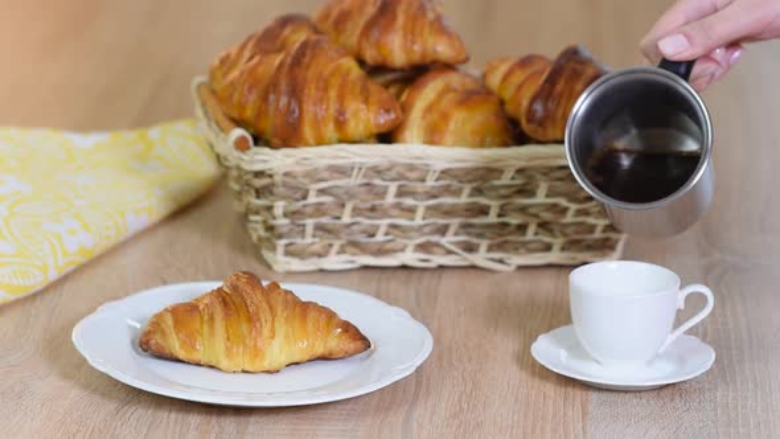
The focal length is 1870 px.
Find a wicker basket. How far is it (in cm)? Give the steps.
Pixel: (407, 201)
Edge pixels: (229, 181), (622, 237)
Size in the image = sqrt((622 - 229)**2 + (237 - 181)**2) = 397 px
Physical size ~ 27.7 cm
Depth = focal length * physical size / size in the image = 1870 * 27.7 / 397 = 130.5 cm
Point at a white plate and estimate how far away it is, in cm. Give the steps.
Pixel: (255, 388)
Edge pixels: (76, 345), (427, 356)
Size in the image = sqrt((427 - 76)**2 + (356 - 345)**2) = 351 px
Physical size ~ 20.8 cm
Depth = focal length * physical size / size in the image = 1870 * 20.8 / 351 = 110.8 cm
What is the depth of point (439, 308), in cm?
125.2
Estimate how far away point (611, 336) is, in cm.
108.8
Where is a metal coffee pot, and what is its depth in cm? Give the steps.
Pixel: (644, 148)
Edge pixels: (625, 70), (665, 236)
Size in the image = sqrt((665 - 625)**2 + (236 - 70)**2) = 171 px
Physical size ~ 10.7 cm
Depth = focal length * physical size / size in the image = 1870 * 10.7 / 171 = 117.0 cm
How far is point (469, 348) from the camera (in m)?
1.18
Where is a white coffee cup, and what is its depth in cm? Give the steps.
Pixel: (628, 311)
Edge pixels: (571, 312), (711, 308)
Size in the image = sqrt((711 - 571)**2 + (312 - 308)**2) = 140 px
Physical size ~ 8.2 cm
Depth = focal length * physical size / size in the image = 1870 * 8.2 / 140 = 109.5 cm
